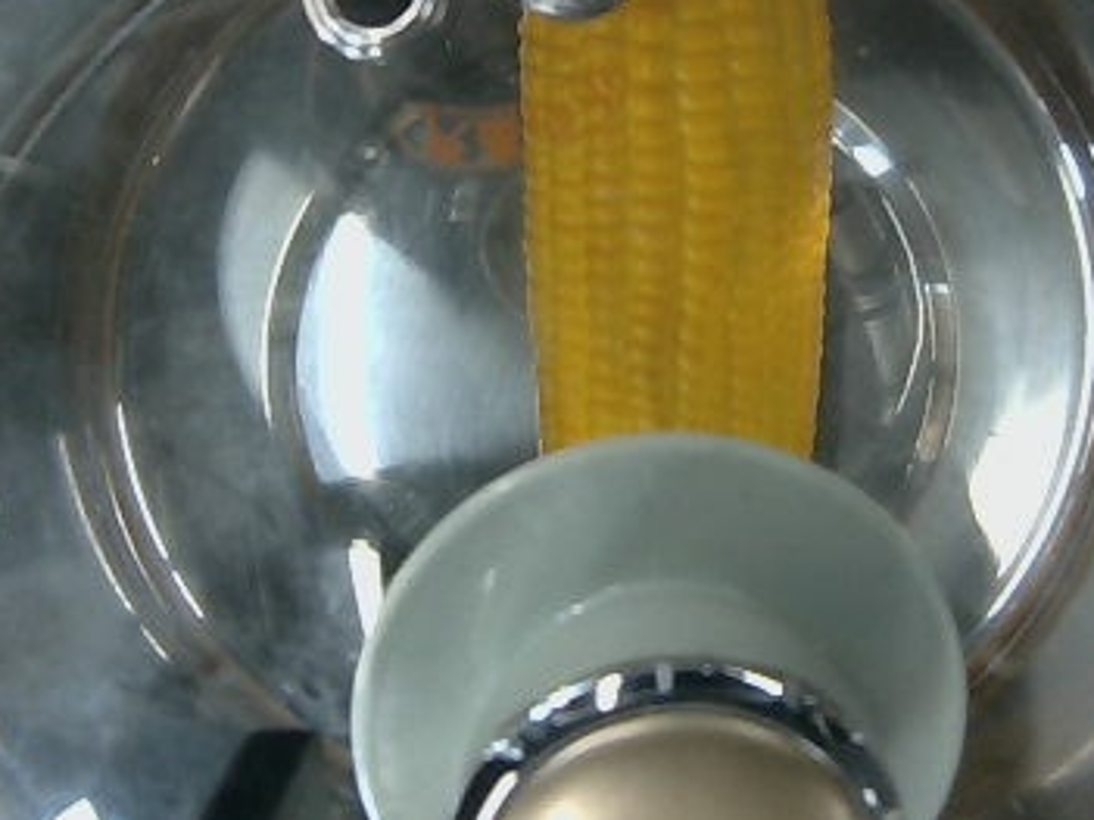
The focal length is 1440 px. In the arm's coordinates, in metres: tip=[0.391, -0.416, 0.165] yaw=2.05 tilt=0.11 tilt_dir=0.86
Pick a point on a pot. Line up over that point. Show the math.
Pot: pixel (129, 341)
Going straight down, the gripper lands at: (755, 747)
Gap right in the image ≈ -0.091 m
Gap up in the image ≈ 0.027 m
Image right, in the arm's axes = (cos(yaw), sin(yaw)) = (cos(2.05), sin(2.05)) = (-0.461, 0.887)
Image up, in the arm's axes = (-sin(yaw), cos(yaw)) = (-0.887, -0.461)
Move = gap right × image right + gap up × image up = -0.091 × (-0.461, 0.887) + 0.027 × (-0.887, -0.461) = (0.018, -0.093) m
New position = tip + move = (0.391, -0.416) + (0.018, -0.093) = (0.409, -0.509) m
Length of the move = √(0.018² + (-0.093)²) = 0.095 m
Lined up already (within 0.02 m)? 0.095 ≥ 0.02, so no
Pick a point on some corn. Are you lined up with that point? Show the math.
Corn: pixel (677, 113)
Going straight down, the gripper lands at: (755, 747)
Gap right in the image ≈ -0.003 m
Gap up in the image ≈ 0.062 m
Image right, in the arm's axes = (cos(yaw), sin(yaw)) = (cos(2.05), sin(2.05)) = (-0.461, 0.887)
Image up, in the arm's axes = (-sin(yaw), cos(yaw)) = (-0.887, -0.461)
Move = gap right × image right + gap up × image up = -0.003 × (-0.461, 0.887) + 0.062 × (-0.887, -0.461) = (-0.054, -0.031) m
New position = tip + move = (0.391, -0.416) + (-0.054, -0.031) = (0.337, -0.447) m
Length of the move = √((-0.054)² + (-0.031)²) = 0.062 m
Lined up (within 0.02 m)? 0.062 ≥ 0.02, so no
